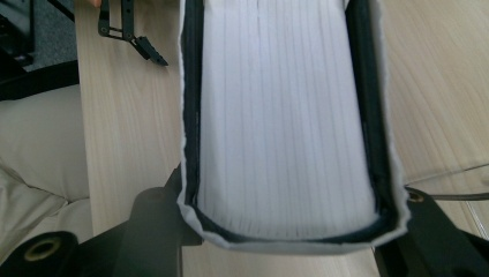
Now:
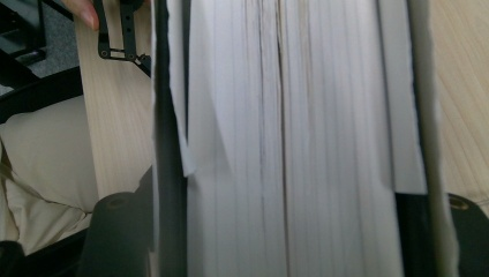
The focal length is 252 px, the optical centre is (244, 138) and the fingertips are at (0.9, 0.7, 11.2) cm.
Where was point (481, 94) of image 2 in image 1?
[442, 84]
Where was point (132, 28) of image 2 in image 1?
[131, 9]
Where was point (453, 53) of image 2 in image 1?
[418, 50]
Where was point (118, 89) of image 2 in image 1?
[113, 69]
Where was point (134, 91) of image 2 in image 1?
[129, 73]
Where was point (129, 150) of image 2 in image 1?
[121, 129]
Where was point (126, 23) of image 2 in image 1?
[126, 5]
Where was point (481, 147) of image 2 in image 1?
[444, 129]
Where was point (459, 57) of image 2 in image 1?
[423, 53]
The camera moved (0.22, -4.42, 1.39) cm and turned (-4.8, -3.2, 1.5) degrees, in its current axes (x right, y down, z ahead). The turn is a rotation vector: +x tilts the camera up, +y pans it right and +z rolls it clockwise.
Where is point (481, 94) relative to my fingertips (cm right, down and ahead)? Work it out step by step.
Match in image 1: (442, 84)
Lens distortion: small
With the camera's turn undone = (442, 84) rotated by (4.8, 3.2, -1.5) degrees = (469, 52)
Disparity in y = 52 - 94 = -42 px
Pixels from centre = 52 - 138 = -86 px
Depth = (focal length · move down - pixels from centre · move ahead) / disparity = (252 · (-4.42) - (-86) · 1.39) / (-42) = (-1113.84 - (-119.54)) / (-42) = -994.3 / (-42) = 23.7 cm
Right of the camera ≈ 22.6 cm
Down from the camera ≈ -4.2 cm
Offset = (right, down, depth) - fingertips = (22.6, -4.2, 23.7) - (0.9, 0.7, 11.2) = (21.7, -4.9, 12.5) cm
Between the fingers? no
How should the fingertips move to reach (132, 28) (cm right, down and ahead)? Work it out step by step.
Match in image 1: (131, 9)
Lens distortion: small
With the camera's turn undone = (131, 9) rotated by (4.8, 3.2, -1.5) degrees = (139, -12)
Disparity in y = -12 - 28 = -40 px
Pixels from centre = -12 - 138 = -150 px
Depth = (focal length · move down - pixels from centre · move ahead) / disparity = (252 · (-4.42) - (-150) · 1.39) / (-40) = (-1113.84 - (-208.5)) / (-40) = -905.34 / (-40) = 22.6 cm
Right of the camera ≈ -10.2 cm
Down from the camera ≈ -10.0 cm
Offset = (right, down, depth) - fingertips = (-10.2, -10.0, 22.6) - (0.9, 0.7, 11.2) = (-11.1, -10.7, 11.4) cm
Between the fingers? no
